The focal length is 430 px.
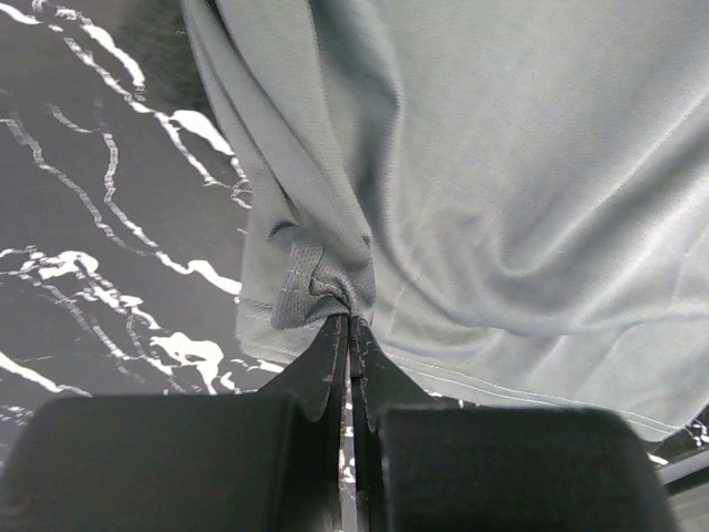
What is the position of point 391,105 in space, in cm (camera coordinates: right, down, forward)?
(1.4, -6.6, 17.3)

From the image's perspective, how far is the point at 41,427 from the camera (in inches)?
1.30

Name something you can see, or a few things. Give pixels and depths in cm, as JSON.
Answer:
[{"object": "hem", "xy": [322, 278], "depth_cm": 14.9}]

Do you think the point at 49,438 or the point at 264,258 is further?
the point at 264,258

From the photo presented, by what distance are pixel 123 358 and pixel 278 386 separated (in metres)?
0.209

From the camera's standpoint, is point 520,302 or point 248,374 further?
point 248,374

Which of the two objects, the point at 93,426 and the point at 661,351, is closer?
the point at 93,426

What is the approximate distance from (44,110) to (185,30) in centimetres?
7.1

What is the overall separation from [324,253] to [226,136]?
0.069 meters

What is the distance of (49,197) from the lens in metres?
0.199

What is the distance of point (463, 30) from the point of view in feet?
0.532

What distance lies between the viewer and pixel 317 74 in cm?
15.6

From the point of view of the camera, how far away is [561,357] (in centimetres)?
24.9

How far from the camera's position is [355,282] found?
153 millimetres

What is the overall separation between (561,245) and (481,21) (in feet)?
0.350

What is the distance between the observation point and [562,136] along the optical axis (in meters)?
0.184

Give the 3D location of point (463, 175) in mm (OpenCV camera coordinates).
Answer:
(48, -42, 192)

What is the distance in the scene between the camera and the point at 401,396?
0.269ft
